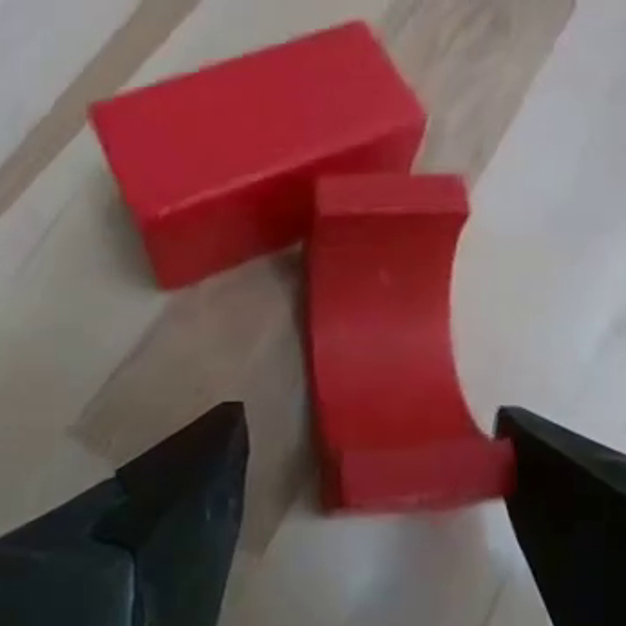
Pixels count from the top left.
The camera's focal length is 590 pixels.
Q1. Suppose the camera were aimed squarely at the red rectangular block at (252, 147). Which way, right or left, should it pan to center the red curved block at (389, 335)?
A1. Right.

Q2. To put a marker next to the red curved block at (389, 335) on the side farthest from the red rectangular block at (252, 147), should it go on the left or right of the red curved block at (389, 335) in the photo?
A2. Right.

